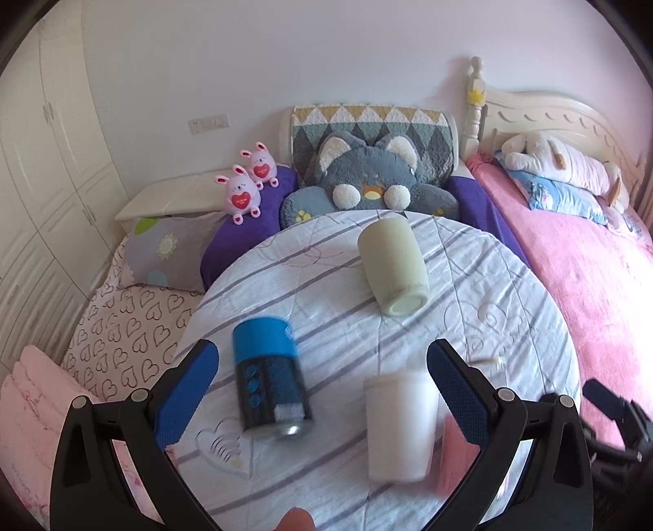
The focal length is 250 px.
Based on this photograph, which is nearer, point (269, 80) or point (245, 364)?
point (245, 364)

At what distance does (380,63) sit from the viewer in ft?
2.639

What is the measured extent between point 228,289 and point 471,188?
88.6 cm

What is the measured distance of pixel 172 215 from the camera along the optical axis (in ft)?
3.620

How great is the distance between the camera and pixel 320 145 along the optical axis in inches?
36.87

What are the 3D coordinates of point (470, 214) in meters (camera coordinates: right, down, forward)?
(0.484, -0.179, 0.699)

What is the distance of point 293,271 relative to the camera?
367 millimetres

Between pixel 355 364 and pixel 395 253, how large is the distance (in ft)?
0.443

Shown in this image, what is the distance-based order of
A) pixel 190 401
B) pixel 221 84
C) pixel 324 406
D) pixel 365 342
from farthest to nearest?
pixel 221 84
pixel 365 342
pixel 324 406
pixel 190 401

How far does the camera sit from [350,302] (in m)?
0.320

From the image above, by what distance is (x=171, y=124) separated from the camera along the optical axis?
1.109 m

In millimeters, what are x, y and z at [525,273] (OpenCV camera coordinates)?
(343, 8, 320)

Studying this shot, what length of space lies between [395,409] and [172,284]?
3.381ft

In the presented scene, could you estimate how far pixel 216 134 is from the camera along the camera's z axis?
1157 millimetres

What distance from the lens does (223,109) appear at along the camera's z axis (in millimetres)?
1048

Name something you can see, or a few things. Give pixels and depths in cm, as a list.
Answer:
- grey cat plush (368, 179): 84.3 cm

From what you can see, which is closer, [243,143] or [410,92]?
[410,92]

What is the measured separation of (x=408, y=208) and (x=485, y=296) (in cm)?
61.0
